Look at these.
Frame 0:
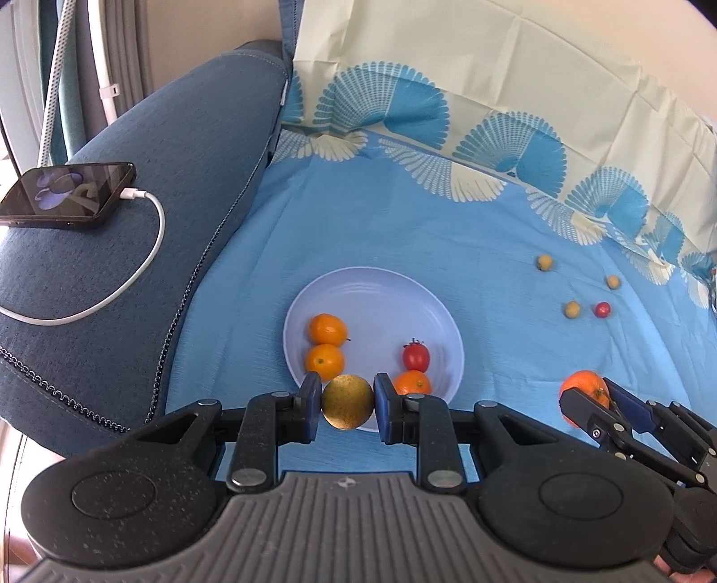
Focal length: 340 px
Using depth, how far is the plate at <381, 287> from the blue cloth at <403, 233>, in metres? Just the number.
0.119
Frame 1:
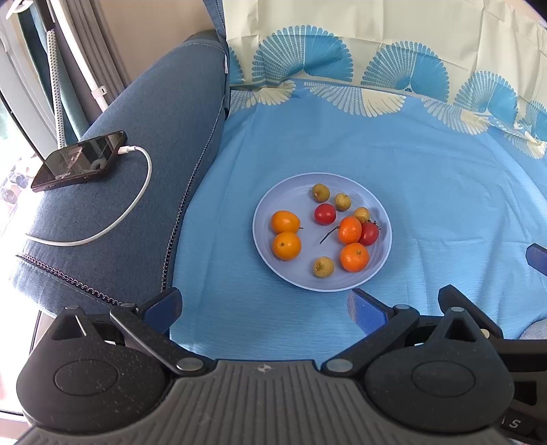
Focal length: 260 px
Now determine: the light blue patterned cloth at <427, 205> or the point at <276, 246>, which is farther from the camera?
light blue patterned cloth at <427, 205>
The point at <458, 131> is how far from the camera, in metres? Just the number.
0.462
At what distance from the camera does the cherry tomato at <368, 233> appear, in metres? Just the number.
0.321
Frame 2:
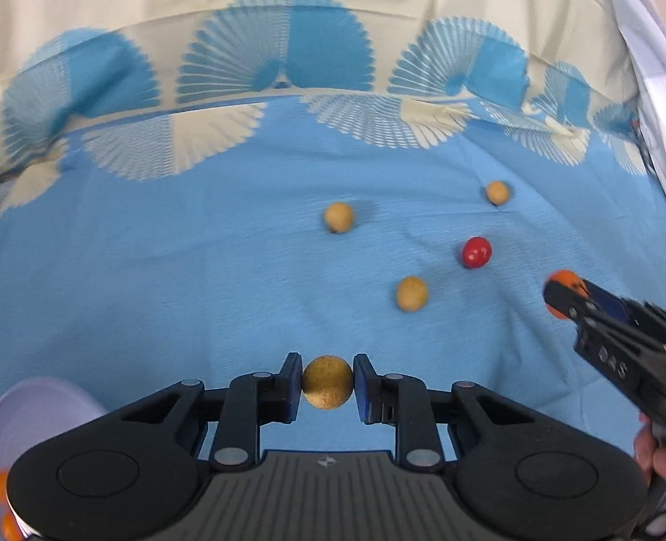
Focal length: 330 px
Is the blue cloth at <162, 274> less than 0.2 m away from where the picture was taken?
No.
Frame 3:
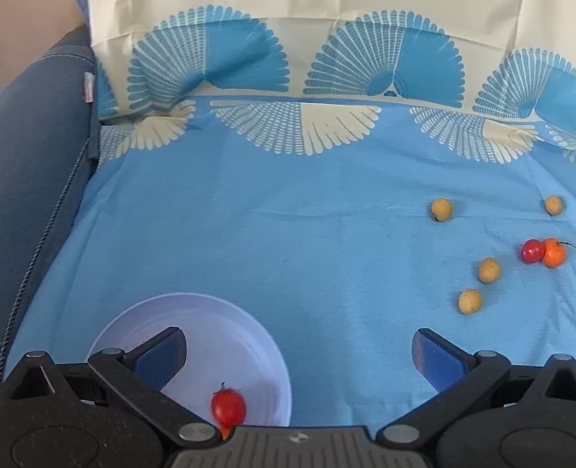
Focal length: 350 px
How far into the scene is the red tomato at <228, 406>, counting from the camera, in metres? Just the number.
0.248
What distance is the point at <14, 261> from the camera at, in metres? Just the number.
0.297
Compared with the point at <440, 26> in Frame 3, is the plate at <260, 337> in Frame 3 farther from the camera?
No.
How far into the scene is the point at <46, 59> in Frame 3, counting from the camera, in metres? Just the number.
0.422
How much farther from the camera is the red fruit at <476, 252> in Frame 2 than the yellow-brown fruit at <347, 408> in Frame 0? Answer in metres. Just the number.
0.148
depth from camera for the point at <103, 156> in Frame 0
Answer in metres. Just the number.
0.238
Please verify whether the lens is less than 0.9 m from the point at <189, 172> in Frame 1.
Yes.
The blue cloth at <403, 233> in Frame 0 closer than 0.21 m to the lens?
No.
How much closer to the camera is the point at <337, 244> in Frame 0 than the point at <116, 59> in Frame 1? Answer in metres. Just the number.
0.230
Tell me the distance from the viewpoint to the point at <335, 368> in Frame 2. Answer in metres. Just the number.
0.129
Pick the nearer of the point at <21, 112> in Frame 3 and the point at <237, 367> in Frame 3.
point at <237, 367> in Frame 3
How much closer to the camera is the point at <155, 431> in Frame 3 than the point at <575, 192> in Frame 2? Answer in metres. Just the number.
0.316
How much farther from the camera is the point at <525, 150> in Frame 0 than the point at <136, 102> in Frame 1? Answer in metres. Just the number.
0.227
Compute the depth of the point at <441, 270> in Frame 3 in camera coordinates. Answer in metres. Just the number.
0.348
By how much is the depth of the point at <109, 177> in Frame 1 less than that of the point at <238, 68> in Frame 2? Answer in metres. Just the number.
0.098
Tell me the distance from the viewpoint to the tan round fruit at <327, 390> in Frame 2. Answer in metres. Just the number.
0.125
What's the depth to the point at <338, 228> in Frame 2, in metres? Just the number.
0.283
